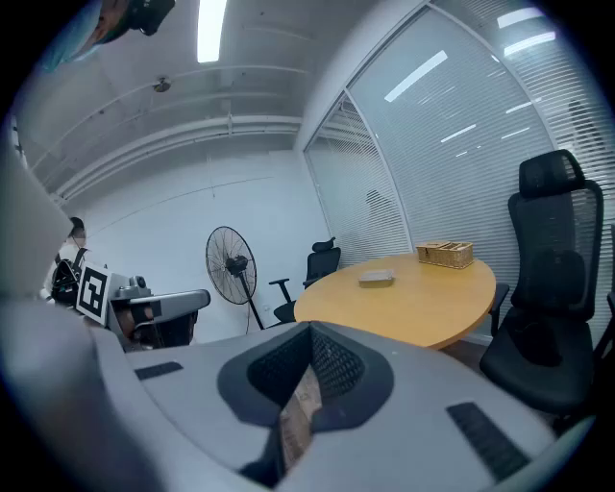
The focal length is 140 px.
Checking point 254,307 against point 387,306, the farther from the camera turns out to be point 254,307.
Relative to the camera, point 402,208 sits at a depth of 1.04 m.
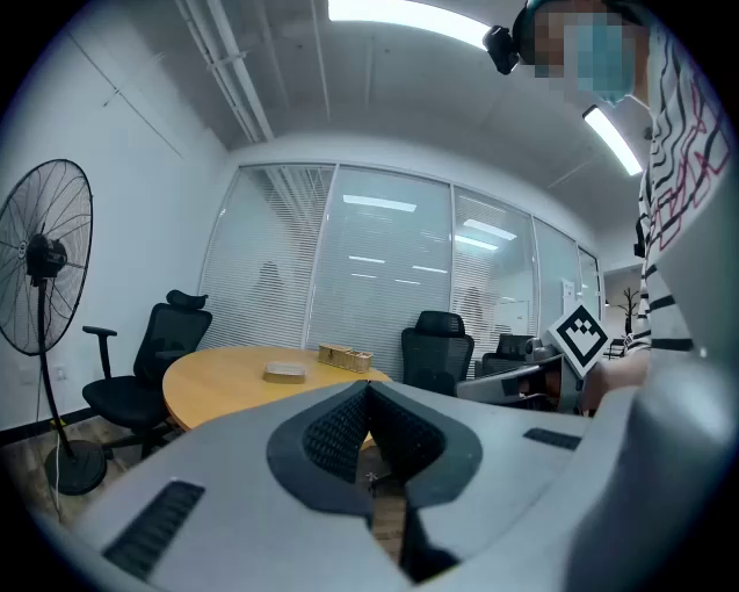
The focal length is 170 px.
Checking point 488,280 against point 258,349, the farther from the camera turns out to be point 488,280.
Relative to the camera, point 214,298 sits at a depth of 1.29 m.
